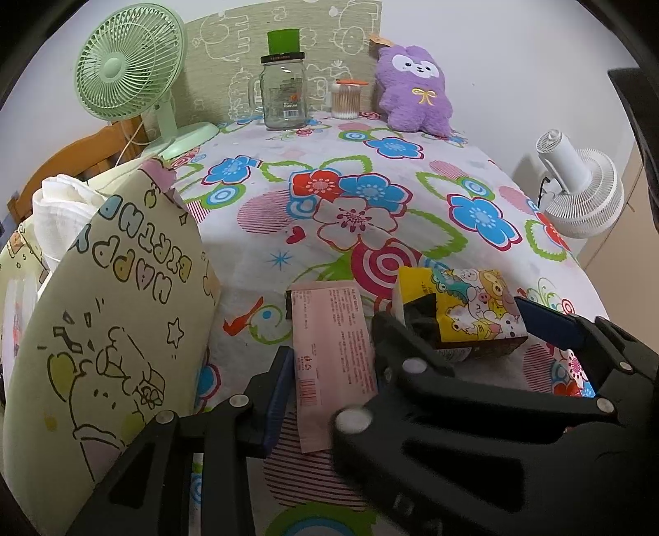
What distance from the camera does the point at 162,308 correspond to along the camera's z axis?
0.279 ft

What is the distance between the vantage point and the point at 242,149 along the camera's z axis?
316mm

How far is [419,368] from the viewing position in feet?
0.223

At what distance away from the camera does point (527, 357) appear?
122 millimetres

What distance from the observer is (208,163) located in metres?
0.294

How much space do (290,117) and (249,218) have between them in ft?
0.865

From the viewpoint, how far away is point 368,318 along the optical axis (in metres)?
0.143

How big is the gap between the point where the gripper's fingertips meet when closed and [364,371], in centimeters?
2.3

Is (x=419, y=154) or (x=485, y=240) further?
(x=419, y=154)

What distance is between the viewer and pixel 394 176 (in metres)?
0.248

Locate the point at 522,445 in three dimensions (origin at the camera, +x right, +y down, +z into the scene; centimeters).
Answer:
(4.1, 3.4, 3.5)

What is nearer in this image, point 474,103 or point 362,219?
point 362,219

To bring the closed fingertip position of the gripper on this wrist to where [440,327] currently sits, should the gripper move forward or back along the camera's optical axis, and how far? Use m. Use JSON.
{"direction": "back", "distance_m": 0.019}

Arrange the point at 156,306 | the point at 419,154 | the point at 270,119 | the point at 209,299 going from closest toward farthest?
the point at 156,306, the point at 209,299, the point at 419,154, the point at 270,119

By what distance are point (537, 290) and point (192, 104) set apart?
26.81 inches

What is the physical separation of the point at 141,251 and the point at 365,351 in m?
0.107

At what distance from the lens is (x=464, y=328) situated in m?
0.112

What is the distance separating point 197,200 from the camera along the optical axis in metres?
0.229

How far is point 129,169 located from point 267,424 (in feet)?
0.381

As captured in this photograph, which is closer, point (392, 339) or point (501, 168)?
point (392, 339)

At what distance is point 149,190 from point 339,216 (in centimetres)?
14.9

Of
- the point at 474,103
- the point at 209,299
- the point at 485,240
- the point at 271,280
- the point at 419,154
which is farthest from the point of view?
the point at 474,103

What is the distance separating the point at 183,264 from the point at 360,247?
119mm

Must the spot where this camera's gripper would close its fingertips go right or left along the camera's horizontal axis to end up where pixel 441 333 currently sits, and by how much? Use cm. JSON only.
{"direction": "right", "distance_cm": 5.2}

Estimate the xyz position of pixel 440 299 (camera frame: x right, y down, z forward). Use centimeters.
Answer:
(5.5, 0.6, 12.1)

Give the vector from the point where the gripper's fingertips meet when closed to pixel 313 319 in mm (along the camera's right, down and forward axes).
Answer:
(-10, -18, 1)

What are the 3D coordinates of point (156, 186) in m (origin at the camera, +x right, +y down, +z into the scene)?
(-0.071, -0.041, 0.078)
